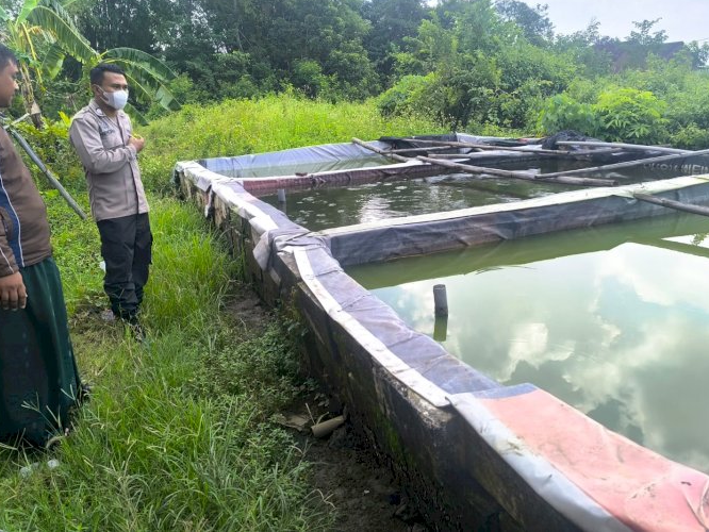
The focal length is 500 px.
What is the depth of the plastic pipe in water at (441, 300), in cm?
288.5
